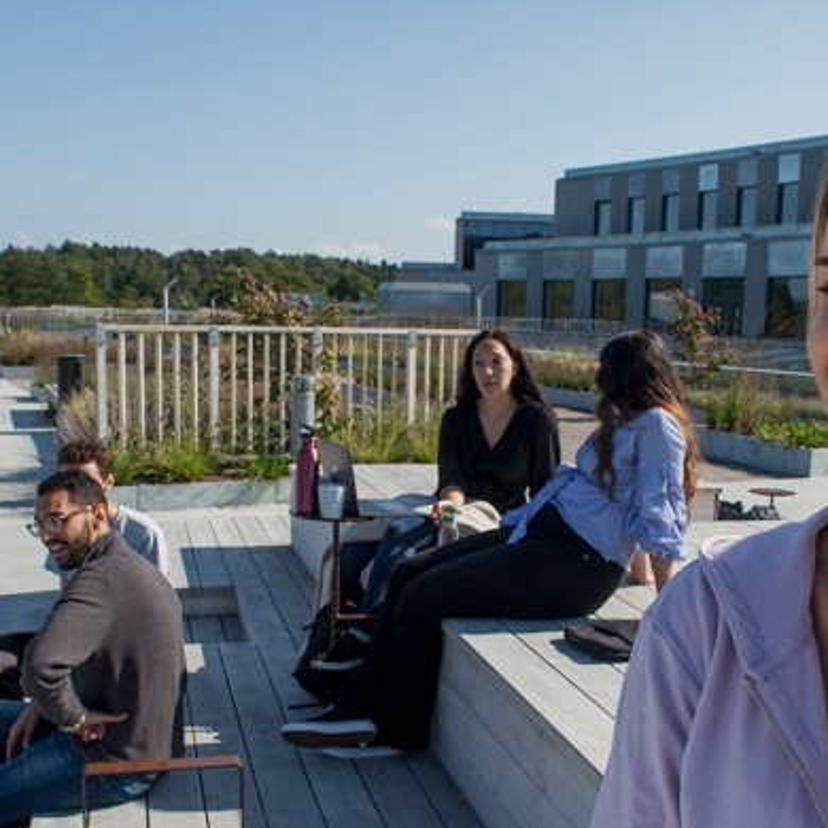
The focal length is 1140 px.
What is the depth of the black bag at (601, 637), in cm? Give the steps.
Opposite edges: (563, 634), (637, 634)
True size ≈ 26.4 cm
Apparent size = 637 − 563 = 74 px
Depth = focal length × true size / apparent size = 1140 × 26.4 / 74 = 406.7 cm
